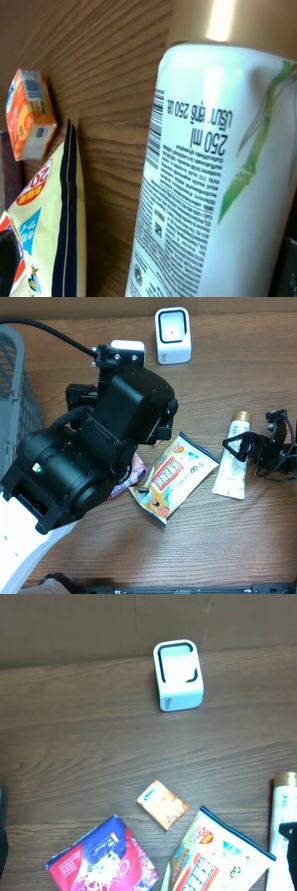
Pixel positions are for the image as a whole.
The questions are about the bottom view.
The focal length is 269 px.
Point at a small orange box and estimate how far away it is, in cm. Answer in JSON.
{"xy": [162, 803], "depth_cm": 46.8}
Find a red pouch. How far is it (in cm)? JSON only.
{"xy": [105, 858], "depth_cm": 39.8}
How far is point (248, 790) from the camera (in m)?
0.497
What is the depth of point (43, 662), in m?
0.654
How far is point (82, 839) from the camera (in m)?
0.427
